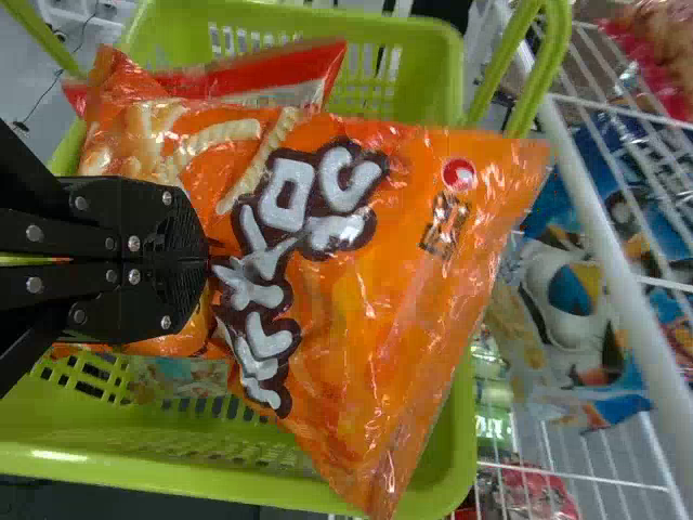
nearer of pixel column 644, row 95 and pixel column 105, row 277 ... pixel column 105, row 277
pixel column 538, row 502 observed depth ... 17.0 inches
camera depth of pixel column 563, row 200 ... 16.8 inches
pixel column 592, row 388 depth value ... 14.5 inches
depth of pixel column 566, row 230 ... 16.4 inches
